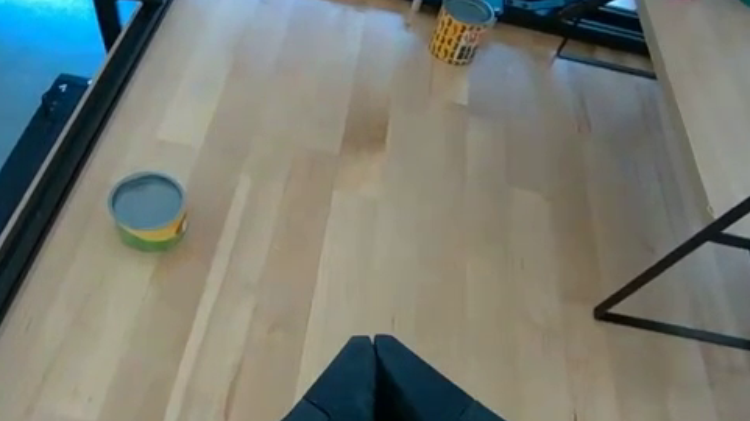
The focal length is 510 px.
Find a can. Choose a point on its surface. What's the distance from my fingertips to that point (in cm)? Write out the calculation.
Where the fingertips would meet: at (367, 357), depth ≈ 11.0 cm
Can: at (148, 194), depth ≈ 44.7 cm
Forward = object depth - fingertip depth = 44.7 - 11.0 = 33.7 cm
Right of the fingertips ≈ -16.3 cm
Down from the fingertips ≈ -8.6 cm
Total distance = sqrt(forward^2 + right^2 + down^2) = sqrt(33.7^2 + (-16.3)^2 + (-8.6)^2) = 38.4 cm
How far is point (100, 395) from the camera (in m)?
0.38
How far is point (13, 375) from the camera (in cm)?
38.0
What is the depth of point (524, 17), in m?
0.70
